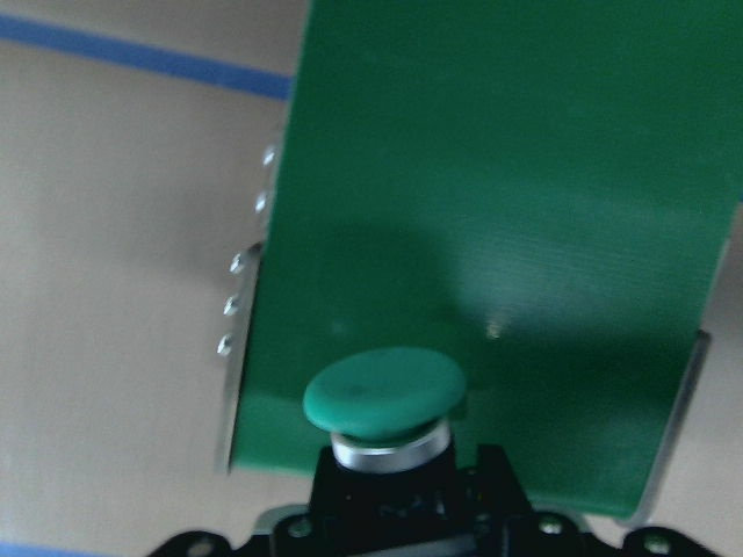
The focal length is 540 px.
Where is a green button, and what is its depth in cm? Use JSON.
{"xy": [375, 395], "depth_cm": 14.1}
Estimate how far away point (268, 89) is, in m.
0.229
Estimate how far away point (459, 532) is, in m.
0.123
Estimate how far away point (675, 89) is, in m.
0.167
